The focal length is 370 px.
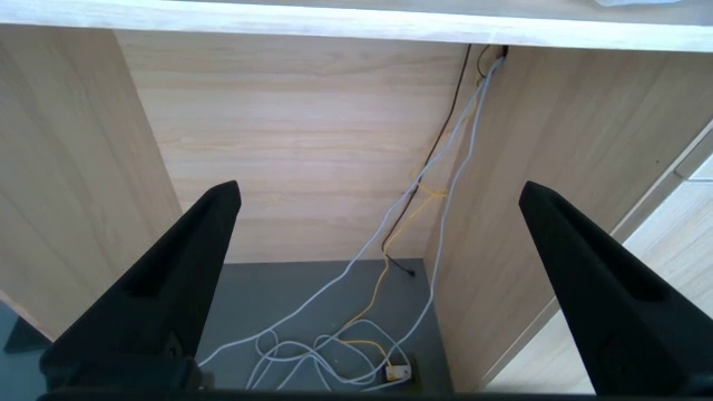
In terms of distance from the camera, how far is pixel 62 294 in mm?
528

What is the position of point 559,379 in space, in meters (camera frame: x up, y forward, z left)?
(-0.356, 0.786, -0.438)

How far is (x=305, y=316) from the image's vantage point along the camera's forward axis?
1.05 m

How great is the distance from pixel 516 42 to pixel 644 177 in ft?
0.92

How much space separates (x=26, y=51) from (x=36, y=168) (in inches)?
5.80

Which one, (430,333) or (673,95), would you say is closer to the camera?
(673,95)

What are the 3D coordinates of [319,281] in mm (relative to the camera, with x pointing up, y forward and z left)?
(-209, 1117, 109)

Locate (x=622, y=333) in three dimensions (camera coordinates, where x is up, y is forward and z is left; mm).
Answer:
(-27, 82, -59)

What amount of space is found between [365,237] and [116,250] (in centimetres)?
65.0

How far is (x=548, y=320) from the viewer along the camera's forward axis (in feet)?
1.93

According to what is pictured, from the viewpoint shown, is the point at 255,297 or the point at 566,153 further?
the point at 255,297

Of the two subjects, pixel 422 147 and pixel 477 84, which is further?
pixel 422 147

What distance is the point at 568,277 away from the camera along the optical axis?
0.336 feet

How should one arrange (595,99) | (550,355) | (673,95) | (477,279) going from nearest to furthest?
(673,95) → (595,99) → (550,355) → (477,279)

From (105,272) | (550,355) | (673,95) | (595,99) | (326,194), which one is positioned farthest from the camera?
(326,194)

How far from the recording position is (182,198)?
0.93 meters

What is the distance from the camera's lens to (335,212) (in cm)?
102.5

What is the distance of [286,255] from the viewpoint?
3.755 ft

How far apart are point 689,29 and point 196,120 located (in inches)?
30.50

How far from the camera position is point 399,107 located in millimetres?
799

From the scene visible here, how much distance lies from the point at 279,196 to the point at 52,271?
51.9cm

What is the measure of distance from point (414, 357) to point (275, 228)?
52.5cm

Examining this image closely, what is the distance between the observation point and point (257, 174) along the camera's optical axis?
2.960 ft
